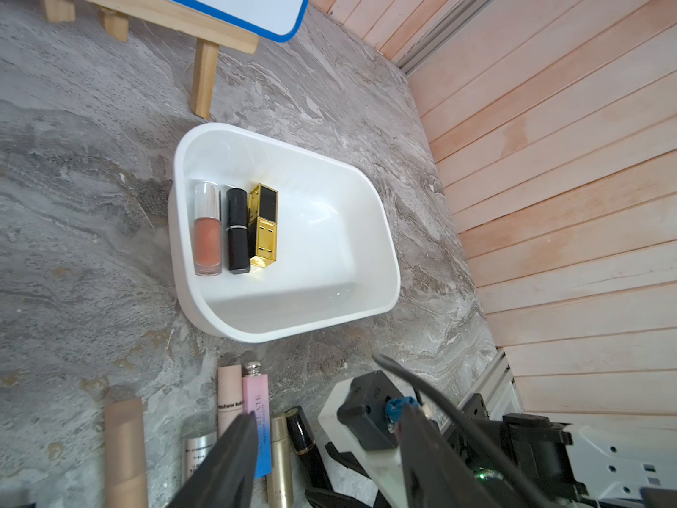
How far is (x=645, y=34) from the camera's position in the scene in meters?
0.513

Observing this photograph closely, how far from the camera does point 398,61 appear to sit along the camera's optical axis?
2.474ft

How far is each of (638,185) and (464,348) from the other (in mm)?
408

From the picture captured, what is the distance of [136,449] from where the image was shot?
0.544 ft

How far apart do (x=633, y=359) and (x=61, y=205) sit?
847mm

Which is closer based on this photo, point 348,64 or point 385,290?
point 385,290

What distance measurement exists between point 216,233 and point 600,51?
0.739m

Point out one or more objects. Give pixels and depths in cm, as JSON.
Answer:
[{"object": "black lipstick", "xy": [236, 228], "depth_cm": 25.3}, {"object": "peach gloss", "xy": [207, 228], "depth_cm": 23.2}, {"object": "storage box", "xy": [384, 247], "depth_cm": 34.8}]

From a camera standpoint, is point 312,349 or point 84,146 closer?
point 84,146

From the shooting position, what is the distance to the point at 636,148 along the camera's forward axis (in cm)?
52.6

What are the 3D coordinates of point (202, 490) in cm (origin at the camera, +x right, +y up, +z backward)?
(-2.9, -4.8, -6.0)

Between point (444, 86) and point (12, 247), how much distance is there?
81.8cm

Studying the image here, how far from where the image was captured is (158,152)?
0.245m

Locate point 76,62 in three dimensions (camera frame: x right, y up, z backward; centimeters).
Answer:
(-20.7, 14.2, -21.9)

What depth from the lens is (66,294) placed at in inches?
6.94

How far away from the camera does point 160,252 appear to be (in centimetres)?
22.3

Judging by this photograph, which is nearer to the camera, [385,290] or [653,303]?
[385,290]

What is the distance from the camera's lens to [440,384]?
1.464 feet
